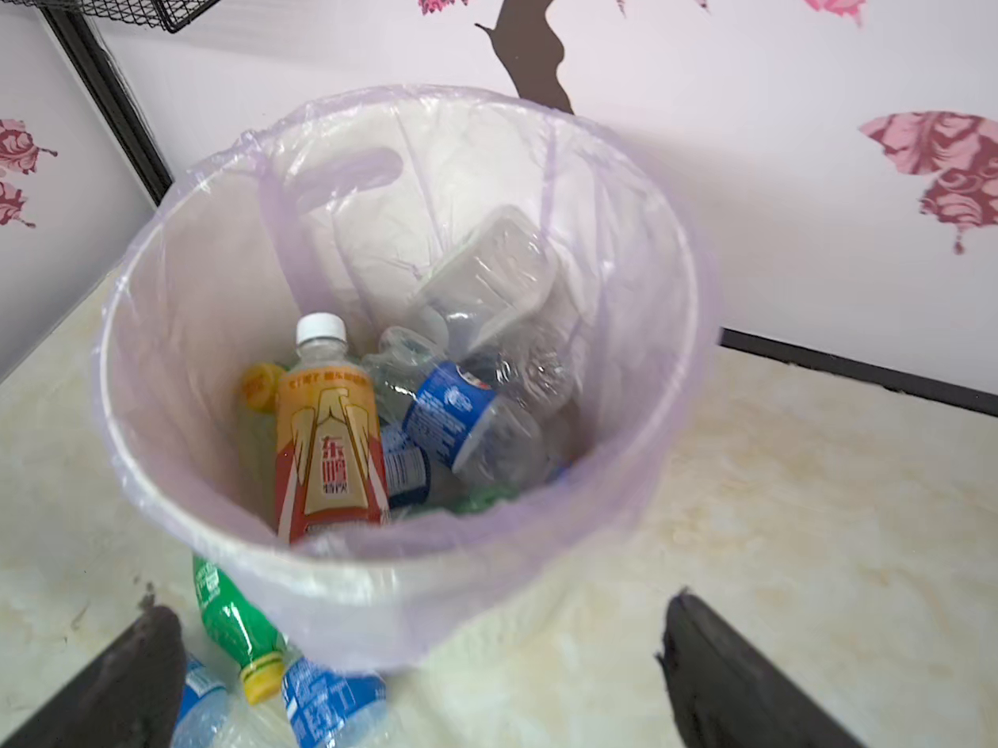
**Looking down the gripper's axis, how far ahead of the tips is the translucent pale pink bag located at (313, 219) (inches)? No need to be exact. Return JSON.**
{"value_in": 11}

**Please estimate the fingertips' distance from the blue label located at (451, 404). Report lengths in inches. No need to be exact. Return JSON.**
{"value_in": 9}

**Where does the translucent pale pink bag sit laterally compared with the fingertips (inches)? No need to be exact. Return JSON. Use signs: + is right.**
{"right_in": -3}

